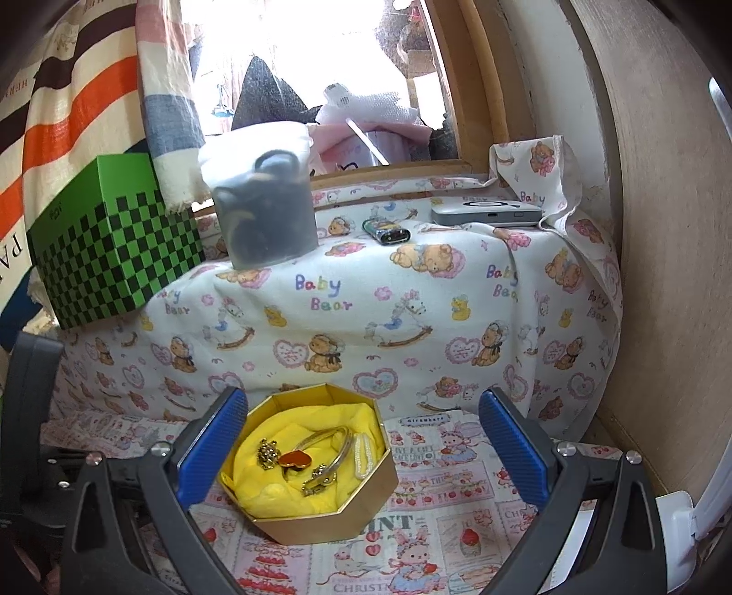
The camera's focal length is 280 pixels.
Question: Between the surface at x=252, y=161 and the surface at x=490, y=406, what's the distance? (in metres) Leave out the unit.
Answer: 0.197

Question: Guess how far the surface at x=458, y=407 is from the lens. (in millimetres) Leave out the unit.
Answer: 230

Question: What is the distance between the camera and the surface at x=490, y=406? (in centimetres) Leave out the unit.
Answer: 9.7

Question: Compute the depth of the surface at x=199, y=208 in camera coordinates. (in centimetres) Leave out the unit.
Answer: 27.5

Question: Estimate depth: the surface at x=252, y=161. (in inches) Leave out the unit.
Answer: 6.3

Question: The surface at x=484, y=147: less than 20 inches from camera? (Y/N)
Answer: Y

